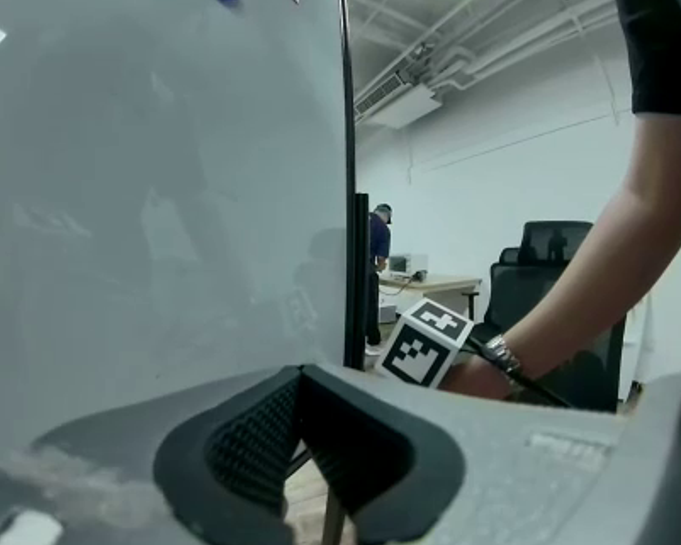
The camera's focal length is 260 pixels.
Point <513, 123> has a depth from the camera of 6.9 ft.
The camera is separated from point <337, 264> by 1.1 ft.
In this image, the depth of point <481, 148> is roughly 8.0 ft.
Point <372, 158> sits 12.2 ft from the camera.
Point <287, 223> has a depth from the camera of 0.8 ft.
